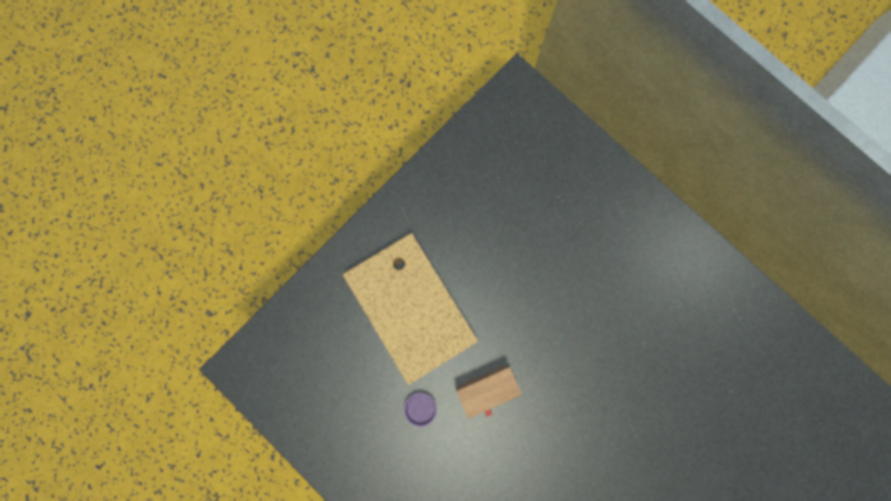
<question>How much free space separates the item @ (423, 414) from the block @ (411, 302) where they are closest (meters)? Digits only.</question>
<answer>0.017</answer>
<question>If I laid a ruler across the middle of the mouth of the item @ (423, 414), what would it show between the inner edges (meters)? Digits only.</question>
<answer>0.043</answer>
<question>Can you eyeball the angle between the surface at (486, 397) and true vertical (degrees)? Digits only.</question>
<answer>90</answer>
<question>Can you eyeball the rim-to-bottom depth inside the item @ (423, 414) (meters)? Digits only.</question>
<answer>0.018</answer>
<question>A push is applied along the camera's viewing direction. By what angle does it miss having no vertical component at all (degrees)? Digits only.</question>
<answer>82</answer>
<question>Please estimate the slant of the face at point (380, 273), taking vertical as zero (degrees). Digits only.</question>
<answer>90</answer>
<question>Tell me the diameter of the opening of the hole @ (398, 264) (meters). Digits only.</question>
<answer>0.019</answer>
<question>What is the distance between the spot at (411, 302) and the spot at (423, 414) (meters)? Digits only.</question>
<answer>0.167</answer>
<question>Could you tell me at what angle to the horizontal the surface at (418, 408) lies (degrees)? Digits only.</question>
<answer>0</answer>
